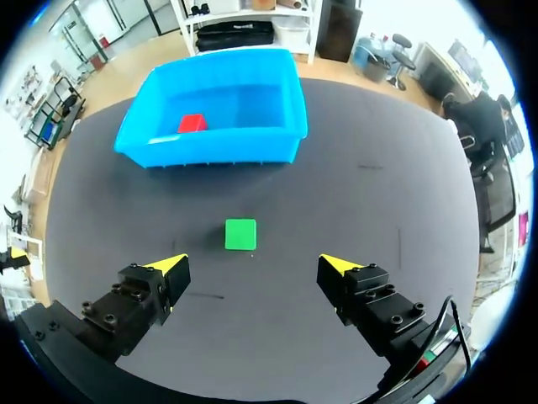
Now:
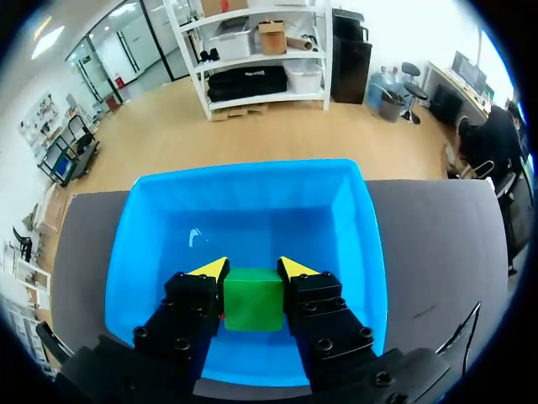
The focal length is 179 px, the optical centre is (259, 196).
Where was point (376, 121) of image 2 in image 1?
[359, 79]
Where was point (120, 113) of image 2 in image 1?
[105, 70]
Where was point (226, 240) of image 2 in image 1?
[209, 103]
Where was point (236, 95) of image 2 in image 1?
[224, 45]
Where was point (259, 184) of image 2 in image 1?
[233, 64]
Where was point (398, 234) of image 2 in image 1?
[335, 108]
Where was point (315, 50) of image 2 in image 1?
[304, 9]
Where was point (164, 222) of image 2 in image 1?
[165, 101]
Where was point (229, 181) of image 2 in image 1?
[215, 62]
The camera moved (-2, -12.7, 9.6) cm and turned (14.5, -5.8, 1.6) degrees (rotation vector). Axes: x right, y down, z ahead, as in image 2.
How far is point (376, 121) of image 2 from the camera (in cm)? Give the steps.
In image 1: (359, 79)
Lens distortion: too large to triangulate
Estimated depth ~ 126.5 cm
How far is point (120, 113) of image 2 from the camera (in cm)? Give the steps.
In image 1: (105, 70)
Lens distortion: too large to triangulate
Estimated depth ~ 234.1 cm
